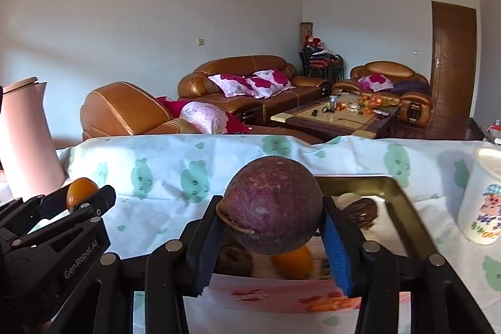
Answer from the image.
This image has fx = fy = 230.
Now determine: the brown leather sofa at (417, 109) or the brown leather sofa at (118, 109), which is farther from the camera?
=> The brown leather sofa at (417, 109).
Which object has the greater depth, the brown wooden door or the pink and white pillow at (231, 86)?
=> The brown wooden door.
